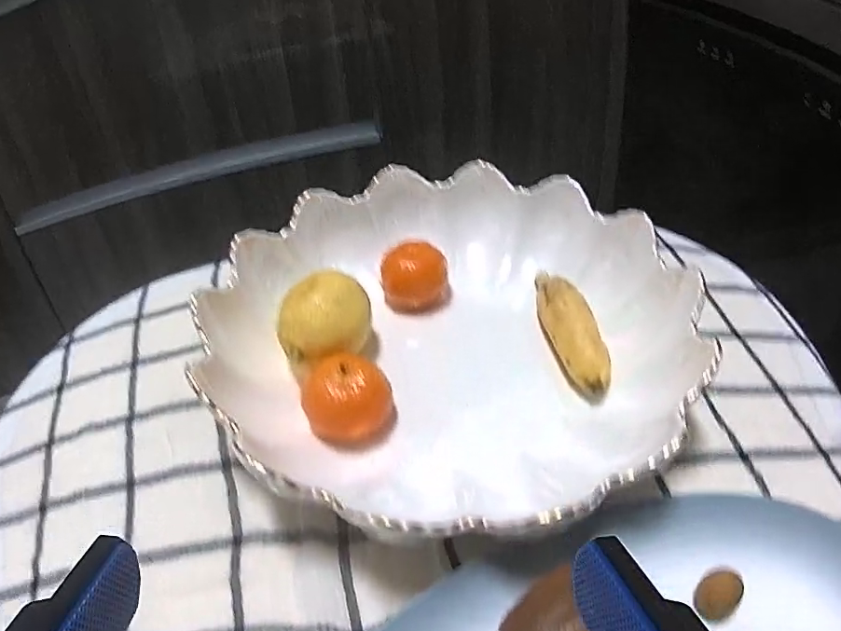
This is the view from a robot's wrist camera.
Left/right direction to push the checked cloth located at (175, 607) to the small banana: right.
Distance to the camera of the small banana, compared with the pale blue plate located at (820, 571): farther.
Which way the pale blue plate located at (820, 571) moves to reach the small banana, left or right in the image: left.
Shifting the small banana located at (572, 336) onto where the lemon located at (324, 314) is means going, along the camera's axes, 14.1 centimeters left, 1.1 centimeters up and 0.1 centimeters back.
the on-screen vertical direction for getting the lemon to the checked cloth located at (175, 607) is down
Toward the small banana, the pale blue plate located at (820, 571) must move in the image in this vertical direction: up.
